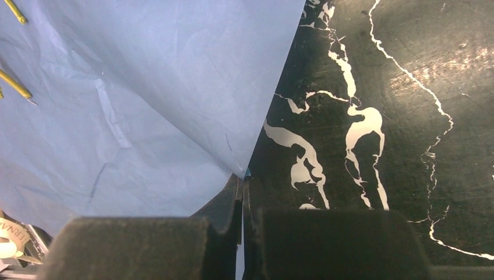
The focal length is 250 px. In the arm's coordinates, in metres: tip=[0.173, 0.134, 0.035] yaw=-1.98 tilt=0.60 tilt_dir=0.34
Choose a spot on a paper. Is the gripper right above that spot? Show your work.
Paper: at (148, 74)
Spot straight below the gripper: (241, 164)
Gap right in the image ≈ -0.067 m
Gap up in the image ≈ 0.049 m
Image right, in the arm's axes = (cos(yaw), sin(yaw)) = (cos(-1.98), sin(-1.98)) = (-0.398, -0.917)
Image up, in the arm's axes = (-sin(yaw), cos(yaw)) = (0.917, -0.398)
Move = gap right × image right + gap up × image up = -0.067 × (-0.398, -0.917) + 0.049 × (0.917, -0.398) = (0.072, 0.042) m
New position = tip + move = (0.173, 0.134) + (0.072, 0.042) = (0.245, 0.176) m
Length of the move = √(0.072² + 0.042²) = 0.083 m
Lined up (within 0.02 m)? 0.083 ≥ 0.02, so no
